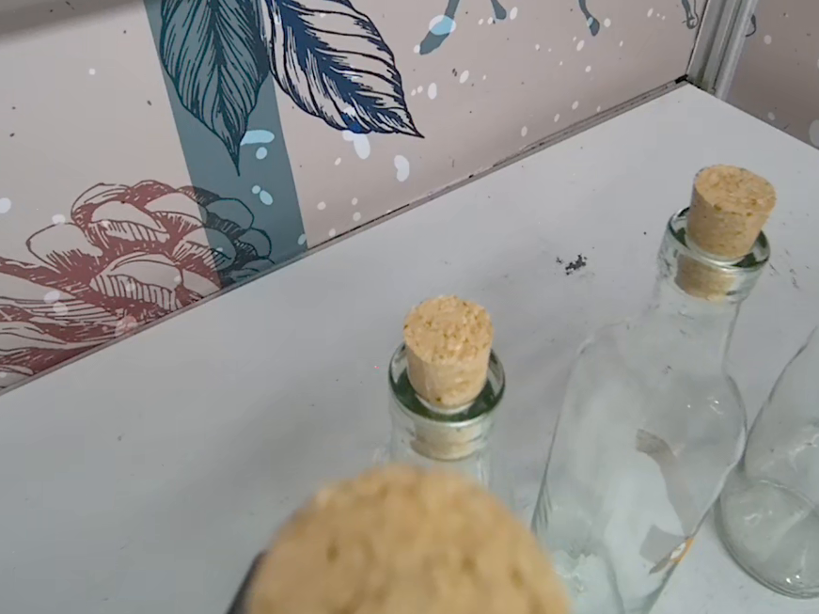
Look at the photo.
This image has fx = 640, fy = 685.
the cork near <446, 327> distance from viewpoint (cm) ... 15.3
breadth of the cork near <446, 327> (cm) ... 1.9
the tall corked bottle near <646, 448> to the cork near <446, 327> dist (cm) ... 12.0
